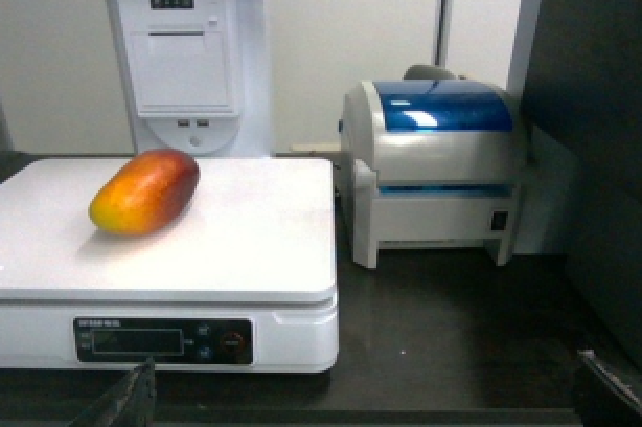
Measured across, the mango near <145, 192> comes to 6.0 cm.
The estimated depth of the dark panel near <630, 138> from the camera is 32.0 cm.
